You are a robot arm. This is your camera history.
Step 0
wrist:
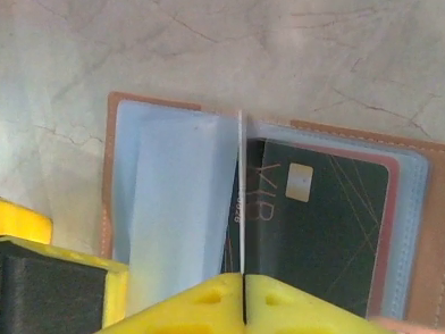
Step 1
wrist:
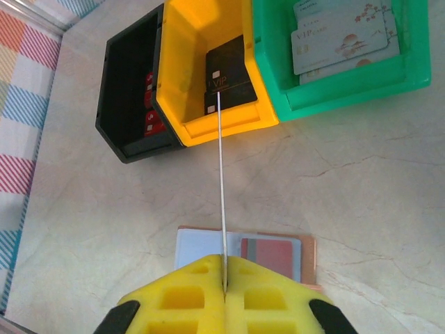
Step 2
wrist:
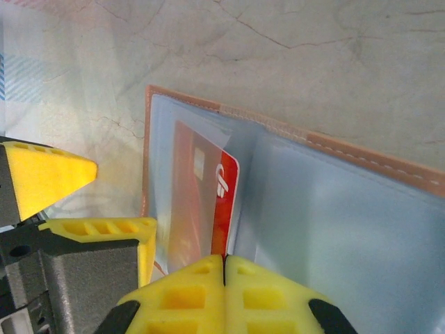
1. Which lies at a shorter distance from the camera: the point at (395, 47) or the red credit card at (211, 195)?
point at (395, 47)
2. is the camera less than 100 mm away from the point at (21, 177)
no
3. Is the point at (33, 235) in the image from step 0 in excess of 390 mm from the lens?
no
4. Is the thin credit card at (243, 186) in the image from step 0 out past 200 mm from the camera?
no
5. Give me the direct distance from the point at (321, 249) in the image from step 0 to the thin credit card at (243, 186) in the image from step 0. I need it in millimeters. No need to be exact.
35
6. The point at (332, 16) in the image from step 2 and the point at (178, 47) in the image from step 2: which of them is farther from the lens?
point at (178, 47) in the image from step 2
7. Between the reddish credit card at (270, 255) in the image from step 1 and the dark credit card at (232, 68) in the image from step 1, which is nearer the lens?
reddish credit card
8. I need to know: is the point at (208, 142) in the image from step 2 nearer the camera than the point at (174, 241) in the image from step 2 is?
yes
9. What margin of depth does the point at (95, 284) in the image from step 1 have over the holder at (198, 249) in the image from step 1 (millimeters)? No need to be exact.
127
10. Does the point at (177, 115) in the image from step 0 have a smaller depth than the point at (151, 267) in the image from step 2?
no
